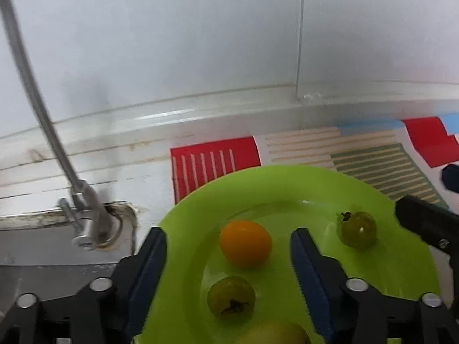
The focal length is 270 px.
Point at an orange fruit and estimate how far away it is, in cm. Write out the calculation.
Location: (245, 250)
Opposite edges: (218, 244), (272, 244)
Apparent size = 272 − 218 = 54 px
Physical size ≈ 3.6 cm
Depth = focal length × physical size / apparent size = 270 × 3.6 / 54 = 18.0 cm
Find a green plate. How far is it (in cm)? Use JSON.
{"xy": [396, 257], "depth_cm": 16.8}
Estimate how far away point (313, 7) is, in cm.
22.1
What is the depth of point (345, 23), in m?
0.234
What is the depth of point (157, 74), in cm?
24.3
